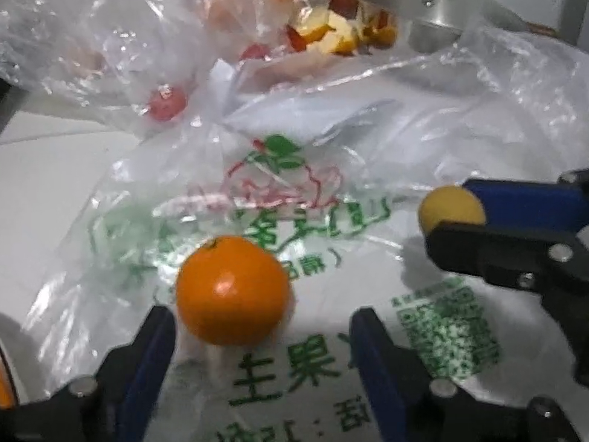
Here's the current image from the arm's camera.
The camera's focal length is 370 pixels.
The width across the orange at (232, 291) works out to 4.5 centimeters.
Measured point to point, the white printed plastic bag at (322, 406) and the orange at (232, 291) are 5.9 centimeters apart.
